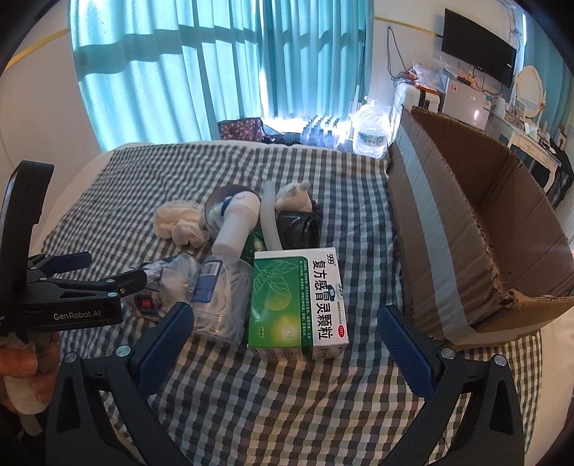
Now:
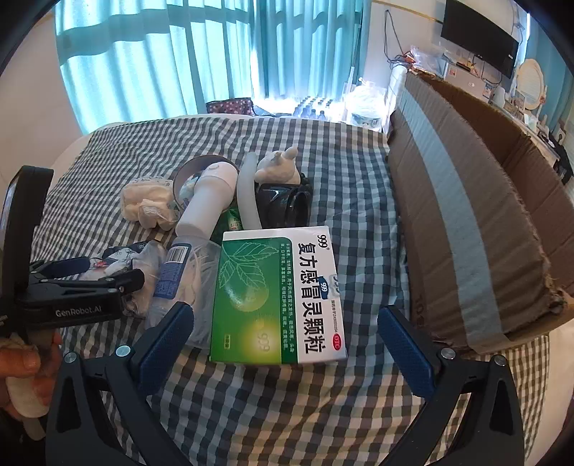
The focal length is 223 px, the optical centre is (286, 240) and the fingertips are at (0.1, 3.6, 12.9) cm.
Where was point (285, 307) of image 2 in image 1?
[303, 306]
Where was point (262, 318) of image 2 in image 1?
[287, 315]
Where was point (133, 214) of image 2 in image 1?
[166, 232]
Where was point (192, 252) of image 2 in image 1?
[223, 266]
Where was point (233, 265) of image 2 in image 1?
[264, 277]
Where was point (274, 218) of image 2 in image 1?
[292, 240]
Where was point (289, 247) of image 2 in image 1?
[306, 263]
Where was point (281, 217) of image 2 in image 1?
[297, 239]
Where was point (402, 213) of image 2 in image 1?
[398, 233]
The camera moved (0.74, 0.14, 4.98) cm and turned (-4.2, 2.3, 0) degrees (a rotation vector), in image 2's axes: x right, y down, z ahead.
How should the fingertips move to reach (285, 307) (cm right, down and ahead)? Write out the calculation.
Match in image 1: (303, 306)
Lens distortion: too large to triangulate
Depth by eye ≈ 12.1 cm
Right of the camera = (x − centre x) × depth / focal length = (285 − 286) × 12.1 / 223 = -0.1 cm
Down from the camera = (y − centre y) × depth / focal length = (307 − 240) × 12.1 / 223 = 3.6 cm
From the fingertips = (right, down, depth) − fingertips = (-0.1, 3.6, 12.1) − (0.1, 3.6, 12.9) = (-0.2, 0.0, -0.8) cm
Between the fingers? yes
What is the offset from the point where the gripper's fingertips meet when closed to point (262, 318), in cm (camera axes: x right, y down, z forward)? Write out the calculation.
Match in image 1: (287, 315)
Lens distortion: small
Corrected for the turn = (287, 315) rotated by (4.2, -2.3, 0) degrees = (278, 297)
Disparity in y = 297 − 318 = -21 px
Pixels from centre = 297 − 240 = 57 px
Depth = (focal length × move down − pixels from centre × move ahead) / disparity = (223 × 0.14 − 57 × 4.98) / (-21) = (31.22 − 283.86) / (-21) = -252.64 / (-21) = 12.0 cm
Right of the camera ≈ -1.3 cm
Down from the camera ≈ 4.4 cm
From the fingertips = (right, down, depth) − fingertips = (-1.3, 4.4, 12.0) − (0.1, 3.6, 12.9) = (-1.4, 0.8, -0.9) cm
Between the fingers? yes
